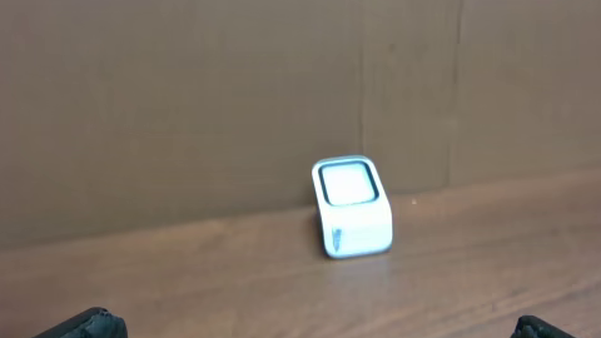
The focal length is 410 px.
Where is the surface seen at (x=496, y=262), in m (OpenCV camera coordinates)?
(0.243, 0.116, 0.490)

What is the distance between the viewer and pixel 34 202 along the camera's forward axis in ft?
2.004

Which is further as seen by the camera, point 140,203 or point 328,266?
point 140,203

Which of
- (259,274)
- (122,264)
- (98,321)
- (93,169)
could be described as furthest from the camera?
(93,169)

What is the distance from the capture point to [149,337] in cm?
42.6

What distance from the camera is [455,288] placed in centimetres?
45.4

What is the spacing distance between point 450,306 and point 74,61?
0.551 m

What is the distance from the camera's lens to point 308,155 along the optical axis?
0.627 m

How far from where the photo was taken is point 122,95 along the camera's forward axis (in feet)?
1.855

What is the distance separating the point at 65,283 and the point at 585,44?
0.813 m

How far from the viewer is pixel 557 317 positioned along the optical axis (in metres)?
0.401

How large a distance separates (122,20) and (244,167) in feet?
0.822

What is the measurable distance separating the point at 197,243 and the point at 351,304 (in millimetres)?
249

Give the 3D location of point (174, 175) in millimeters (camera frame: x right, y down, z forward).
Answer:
(-188, 11, 617)

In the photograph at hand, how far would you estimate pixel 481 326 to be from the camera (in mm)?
402

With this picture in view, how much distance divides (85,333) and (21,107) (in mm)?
589

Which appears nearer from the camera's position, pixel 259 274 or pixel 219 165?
pixel 259 274

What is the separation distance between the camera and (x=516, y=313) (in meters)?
0.411

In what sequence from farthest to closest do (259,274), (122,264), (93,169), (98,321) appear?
1. (93,169)
2. (122,264)
3. (259,274)
4. (98,321)

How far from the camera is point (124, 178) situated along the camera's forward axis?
61.2cm

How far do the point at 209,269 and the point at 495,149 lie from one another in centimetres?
48.6

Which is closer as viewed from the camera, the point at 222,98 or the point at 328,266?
the point at 328,266

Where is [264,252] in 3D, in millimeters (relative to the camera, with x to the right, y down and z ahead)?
(-48, 113, 549)
